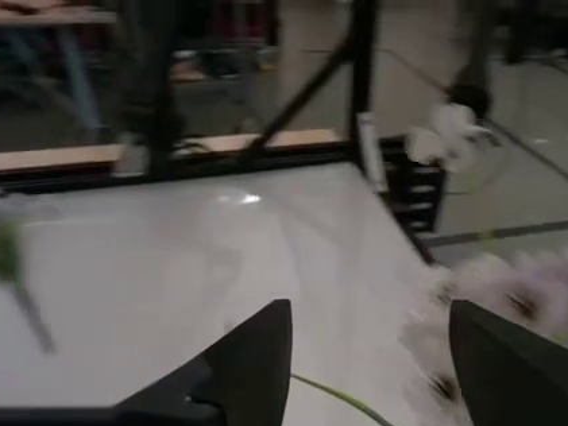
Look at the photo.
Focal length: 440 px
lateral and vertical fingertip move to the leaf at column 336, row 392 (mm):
left: 9 / down: 247
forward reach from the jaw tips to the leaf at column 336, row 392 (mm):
284
